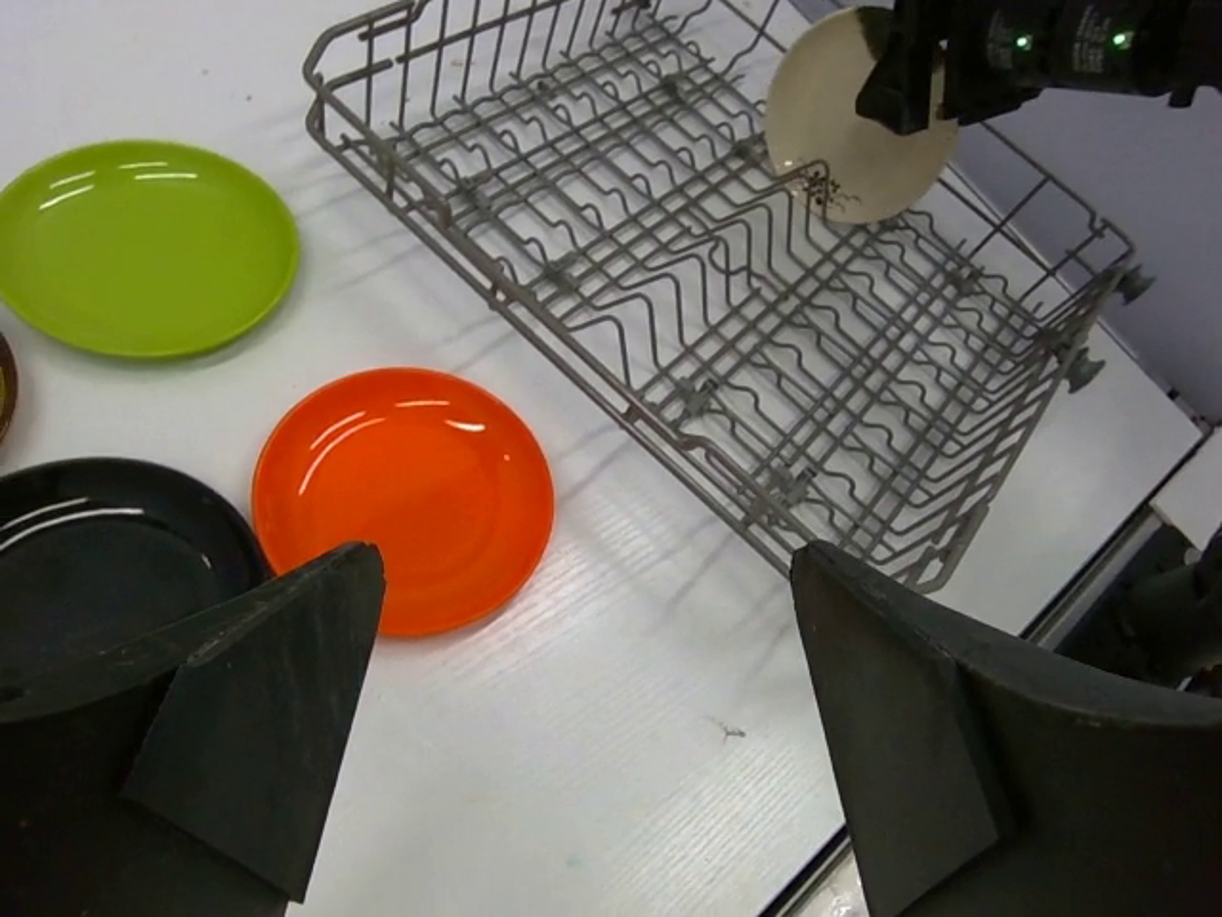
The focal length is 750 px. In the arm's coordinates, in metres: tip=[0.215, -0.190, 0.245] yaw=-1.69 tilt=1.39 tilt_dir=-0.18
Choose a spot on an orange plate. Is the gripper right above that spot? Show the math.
Orange plate: pixel (401, 459)
Spot straight below the gripper: (462, 738)
Offset right in the picture: about -0.045 m
Offset up in the picture: about 0.141 m
Picture right, in the arm's axes = (cos(yaw), sin(yaw)) = (cos(-1.69), sin(-1.69)) = (-0.119, -0.993)
Picture up, in the arm's axes = (-sin(yaw), cos(yaw)) = (0.993, -0.119)
Move = offset right * picture right + offset up * picture up = -0.045 * (-0.119, -0.993) + 0.141 * (0.993, -0.119) = (0.145, 0.028) m
New position = tip + move = (0.215, -0.190) + (0.145, 0.028) = (0.360, -0.162) m
Length of the move = sqrt(0.145^2 + 0.028^2) = 0.148 m
Lined up (within 0.02 m)? 0.148 >= 0.02, so no
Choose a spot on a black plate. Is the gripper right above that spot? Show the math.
Black plate: pixel (117, 545)
Spot straight below the gripper: (462, 738)
Offset right in the picture: about -0.165 m
Offset up in the picture: about 0.076 m
Picture right, in the arm's axes = (cos(yaw), sin(yaw)) = (cos(-1.69), sin(-1.69)) = (-0.119, -0.993)
Picture up, in the arm's axes = (-sin(yaw), cos(yaw)) = (0.993, -0.119)
Move = offset right * picture right + offset up * picture up = -0.165 * (-0.119, -0.993) + 0.076 * (0.993, -0.119) = (0.095, 0.155) m
New position = tip + move = (0.215, -0.190) + (0.095, 0.155) = (0.310, -0.035) m
Length of the move = sqrt(0.095^2 + 0.155^2) = 0.182 m
Lined up (within 0.02 m)? 0.182 >= 0.02, so no
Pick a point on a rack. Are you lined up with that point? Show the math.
Rack: pixel (842, 383)
Spot straight below the gripper: (462, 738)
Offset right in the picture: about 0.244 m
Offset up in the picture: about 0.247 m
Picture right, in the arm's axes = (cos(yaw), sin(yaw)) = (cos(-1.69), sin(-1.69)) = (-0.119, -0.993)
Picture up, in the arm's axes = (-sin(yaw), cos(yaw)) = (0.993, -0.119)
Move = offset right * picture right + offset up * picture up = 0.244 * (-0.119, -0.993) + 0.247 * (0.993, -0.119) = (0.216, -0.272) m
New position = tip + move = (0.215, -0.190) + (0.216, -0.272) = (0.431, -0.462) m
Length of the move = sqrt(0.216^2 + (-0.272)^2) = 0.347 m
Lined up (within 0.02 m)? 0.347 >= 0.02, so no
